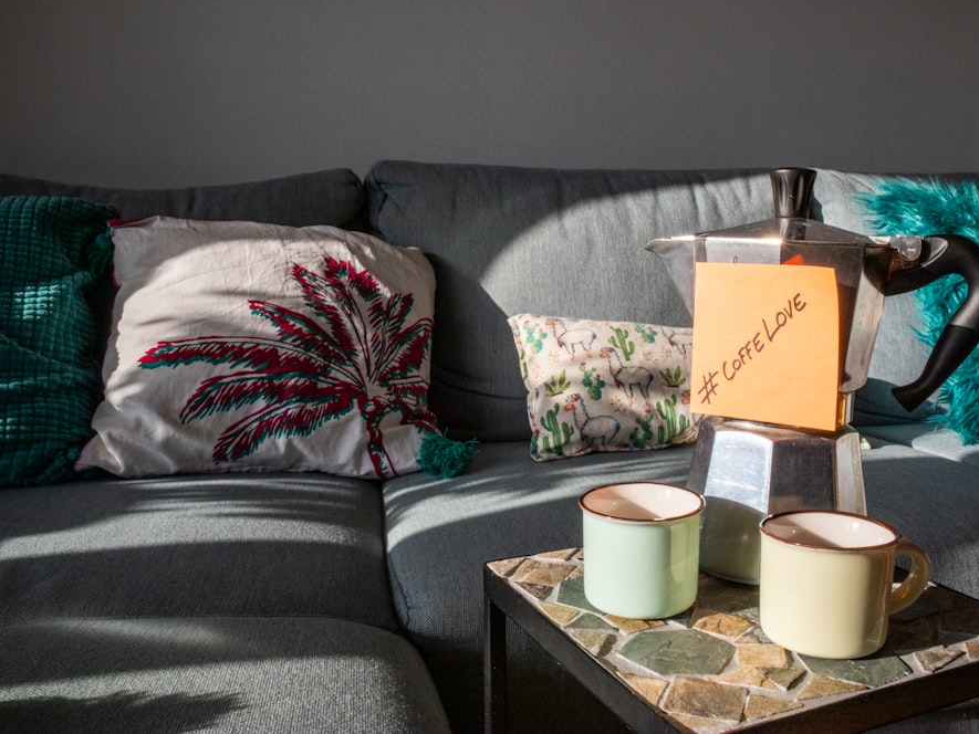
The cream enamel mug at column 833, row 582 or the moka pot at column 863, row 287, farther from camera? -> the moka pot
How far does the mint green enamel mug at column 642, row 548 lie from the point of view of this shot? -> 622 mm
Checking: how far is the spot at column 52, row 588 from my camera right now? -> 846 mm
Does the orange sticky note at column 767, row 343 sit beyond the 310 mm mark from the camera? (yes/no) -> yes
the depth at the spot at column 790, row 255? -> 672 mm
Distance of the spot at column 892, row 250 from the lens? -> 686 mm
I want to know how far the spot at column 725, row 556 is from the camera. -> 678 mm
